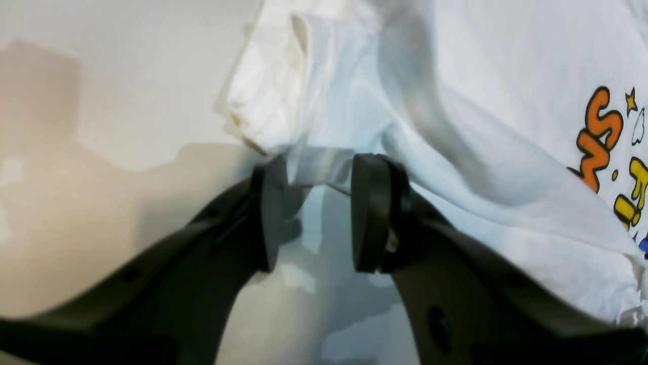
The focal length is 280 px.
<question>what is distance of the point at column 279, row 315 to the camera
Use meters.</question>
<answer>about 0.146m</answer>
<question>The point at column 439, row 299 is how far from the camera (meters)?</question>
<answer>about 0.074m</answer>
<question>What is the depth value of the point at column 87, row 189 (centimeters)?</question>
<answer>about 10.5cm</answer>
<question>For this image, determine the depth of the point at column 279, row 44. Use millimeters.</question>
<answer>about 121mm</answer>
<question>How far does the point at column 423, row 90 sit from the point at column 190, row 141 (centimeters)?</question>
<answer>about 11.9cm</answer>
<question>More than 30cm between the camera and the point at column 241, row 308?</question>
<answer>nope</answer>
